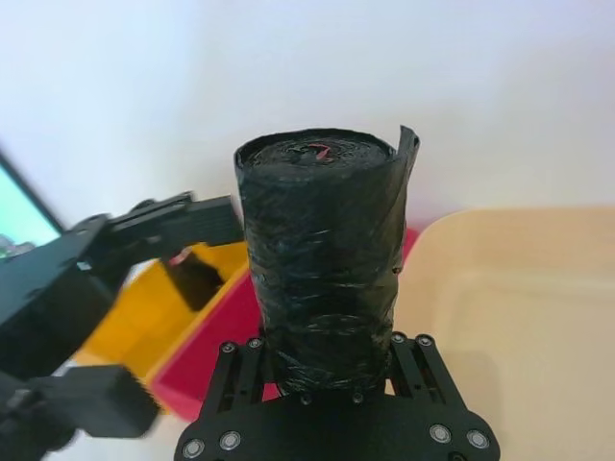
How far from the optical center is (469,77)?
292 millimetres

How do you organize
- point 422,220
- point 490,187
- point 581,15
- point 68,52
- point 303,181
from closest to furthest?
point 303,181 → point 581,15 → point 490,187 → point 422,220 → point 68,52

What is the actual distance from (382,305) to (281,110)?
33.5 cm

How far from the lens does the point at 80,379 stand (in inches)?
5.22

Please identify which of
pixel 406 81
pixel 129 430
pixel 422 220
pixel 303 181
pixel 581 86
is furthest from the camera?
pixel 422 220

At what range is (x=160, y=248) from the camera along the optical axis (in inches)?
5.95

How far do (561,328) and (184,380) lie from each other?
344mm

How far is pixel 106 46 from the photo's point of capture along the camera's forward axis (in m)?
0.467

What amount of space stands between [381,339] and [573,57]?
0.827ft

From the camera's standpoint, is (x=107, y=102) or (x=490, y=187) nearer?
(x=490, y=187)

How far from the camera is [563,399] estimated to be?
0.280m

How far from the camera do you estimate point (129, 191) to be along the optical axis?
672 mm

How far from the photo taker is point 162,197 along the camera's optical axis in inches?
24.81

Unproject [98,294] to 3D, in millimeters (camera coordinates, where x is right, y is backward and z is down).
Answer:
(-81, -144, 25)

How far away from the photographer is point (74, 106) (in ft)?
1.902

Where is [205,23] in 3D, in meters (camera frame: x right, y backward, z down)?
(-0.105, -0.378, -0.209)

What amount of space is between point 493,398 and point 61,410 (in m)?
0.298

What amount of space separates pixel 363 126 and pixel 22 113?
66.0cm

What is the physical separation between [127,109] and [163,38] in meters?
0.152

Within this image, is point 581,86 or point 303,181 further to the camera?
point 581,86

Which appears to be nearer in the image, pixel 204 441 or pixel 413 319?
pixel 204 441

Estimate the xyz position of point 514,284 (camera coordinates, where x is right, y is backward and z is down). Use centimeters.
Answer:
(20.3, -37.1, 5.4)

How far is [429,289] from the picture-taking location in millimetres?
374
